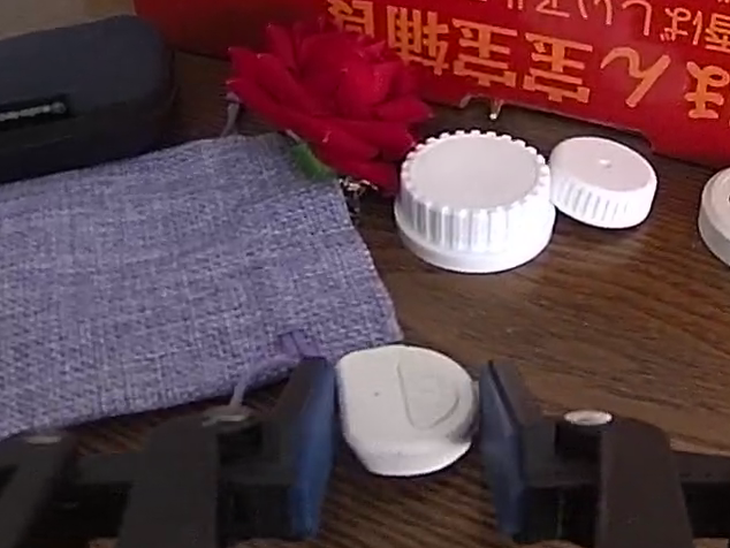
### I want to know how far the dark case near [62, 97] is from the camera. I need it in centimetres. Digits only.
22.4

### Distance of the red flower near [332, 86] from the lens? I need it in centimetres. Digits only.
21.8

